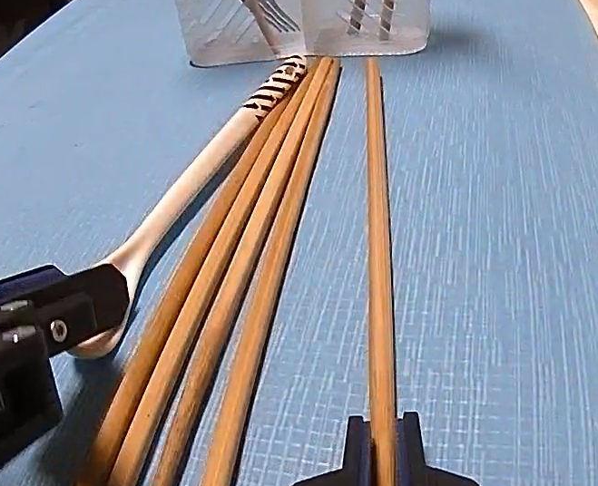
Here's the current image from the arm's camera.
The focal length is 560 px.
Q: Give the pixel coordinates of a single chopstick. Not visible? Then just say 'N/A'.
A: <378, 247>
Q: what is distance of point <302, 246> to the camera
In millimeters, please. Digits only.
A: 182
